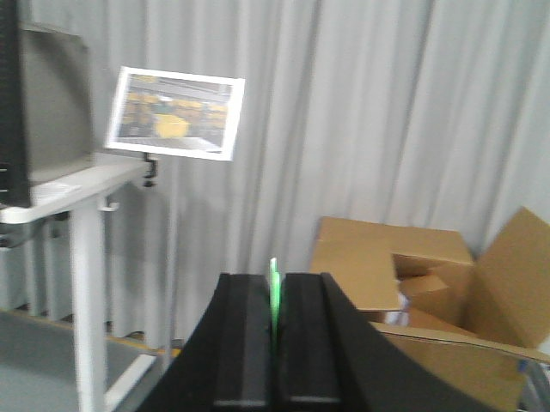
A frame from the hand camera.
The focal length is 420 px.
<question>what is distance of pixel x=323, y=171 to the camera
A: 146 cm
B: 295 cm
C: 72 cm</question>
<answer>A</answer>
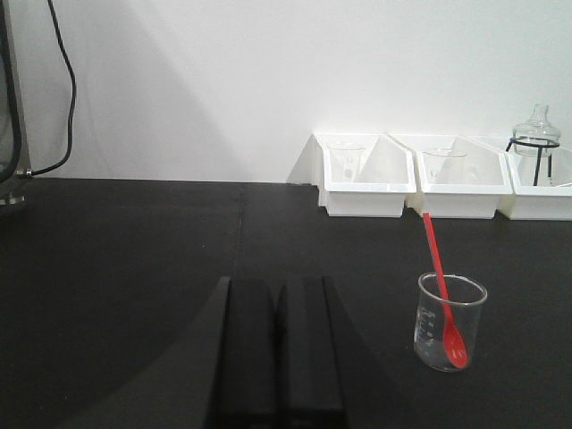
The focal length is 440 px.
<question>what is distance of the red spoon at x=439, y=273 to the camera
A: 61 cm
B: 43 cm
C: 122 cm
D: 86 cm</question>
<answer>B</answer>
